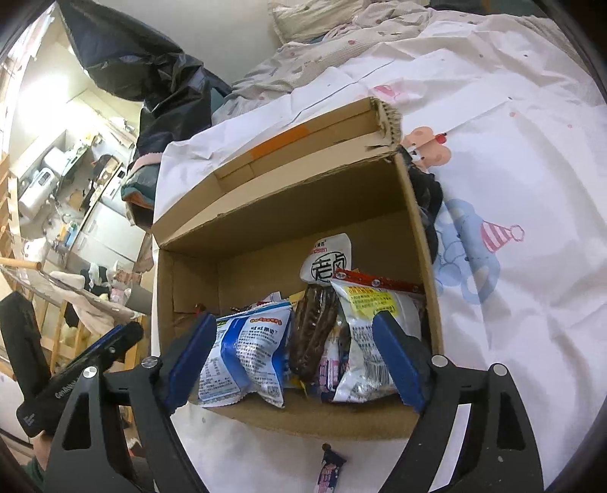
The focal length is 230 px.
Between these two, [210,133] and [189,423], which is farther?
[210,133]

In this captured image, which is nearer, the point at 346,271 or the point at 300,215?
the point at 346,271

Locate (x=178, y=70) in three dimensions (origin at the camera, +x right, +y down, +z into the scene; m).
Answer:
(-0.434, -0.681, 0.593)

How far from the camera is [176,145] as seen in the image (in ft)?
1.779

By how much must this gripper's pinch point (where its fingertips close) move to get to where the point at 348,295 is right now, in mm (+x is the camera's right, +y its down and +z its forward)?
(36, -7, 27)

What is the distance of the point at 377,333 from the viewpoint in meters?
0.104

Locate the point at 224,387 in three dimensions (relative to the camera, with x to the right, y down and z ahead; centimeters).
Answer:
(-6.5, 12.6, 18.5)

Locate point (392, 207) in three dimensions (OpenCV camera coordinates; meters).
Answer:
(0.095, -0.044, 0.209)

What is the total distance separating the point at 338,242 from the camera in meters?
0.203

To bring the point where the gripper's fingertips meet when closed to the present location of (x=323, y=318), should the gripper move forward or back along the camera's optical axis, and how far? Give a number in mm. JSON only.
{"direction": "forward", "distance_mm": 68}

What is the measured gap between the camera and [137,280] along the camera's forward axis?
194.3 cm

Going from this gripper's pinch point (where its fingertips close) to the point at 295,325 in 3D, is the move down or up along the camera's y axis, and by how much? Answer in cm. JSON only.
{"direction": "down", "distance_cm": 3.3}

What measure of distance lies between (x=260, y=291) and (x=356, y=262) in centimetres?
12.7

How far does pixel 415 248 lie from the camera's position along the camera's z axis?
0.205m

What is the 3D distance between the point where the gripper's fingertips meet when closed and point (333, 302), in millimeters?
74

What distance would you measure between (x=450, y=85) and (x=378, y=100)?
252mm

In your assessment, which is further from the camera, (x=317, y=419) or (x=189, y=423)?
(x=189, y=423)

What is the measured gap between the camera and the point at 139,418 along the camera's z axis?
44mm

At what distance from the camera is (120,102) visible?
218.3 cm

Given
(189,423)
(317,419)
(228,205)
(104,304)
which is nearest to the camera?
(317,419)

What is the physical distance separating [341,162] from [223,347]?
0.184 meters

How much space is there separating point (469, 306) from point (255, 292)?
248 millimetres

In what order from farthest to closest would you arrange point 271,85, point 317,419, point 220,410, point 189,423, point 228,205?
point 271,85 → point 189,423 → point 228,205 → point 220,410 → point 317,419

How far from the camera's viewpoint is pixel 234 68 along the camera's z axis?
1.110 metres

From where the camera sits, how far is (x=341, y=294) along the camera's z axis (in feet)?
0.525

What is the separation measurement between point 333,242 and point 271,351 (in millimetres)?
115

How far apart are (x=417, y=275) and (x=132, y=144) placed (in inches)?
134.73
